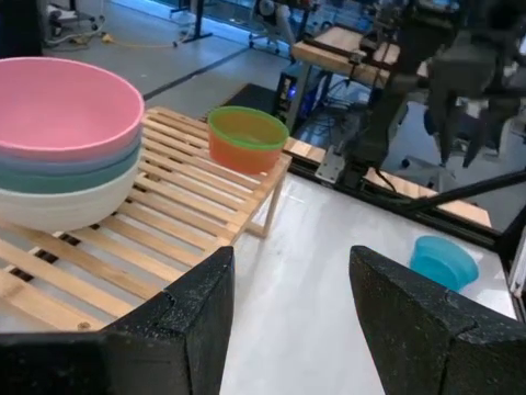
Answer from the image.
left or right from the gripper to the teal bowl at pixel [24, 182] - Left
planar fingertip move to the magenta bowl at pixel [39, 109] - 22.4 cm left, then 2.3 cm up
end effector approach offset of the magenta bowl at pixel [39, 109] - 25.1 cm
fingertip plane to the teal bowl at pixel [24, 182] - 15.8 cm
